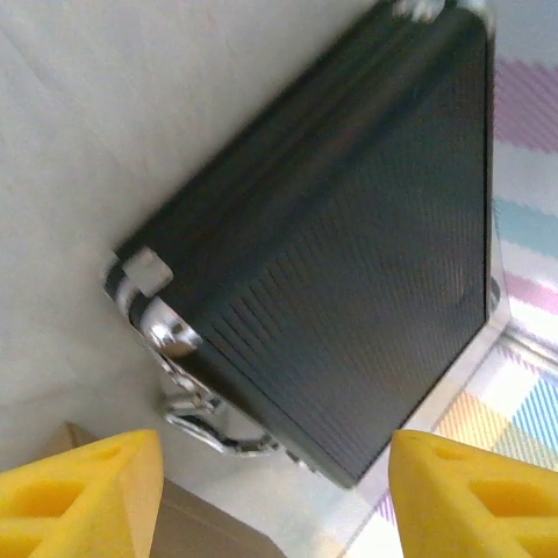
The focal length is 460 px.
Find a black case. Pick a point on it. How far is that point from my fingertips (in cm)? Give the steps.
Where the fingertips would meet: pixel (276, 453), depth ≈ 9.3 cm
Black case: pixel (308, 284), depth ≈ 19.8 cm
Ahead = object depth − fingertip depth = 19.8 − 9.3 = 10.5 cm
Right of the fingertips ≈ 1.5 cm
Down from the fingertips ≈ -3.4 cm
Total distance = √(ahead² + right² + down²) = √(10.5² + 1.5² + (-3.4)²) = 11.1 cm
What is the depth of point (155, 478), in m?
0.09
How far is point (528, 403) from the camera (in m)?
0.76
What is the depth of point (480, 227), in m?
0.29
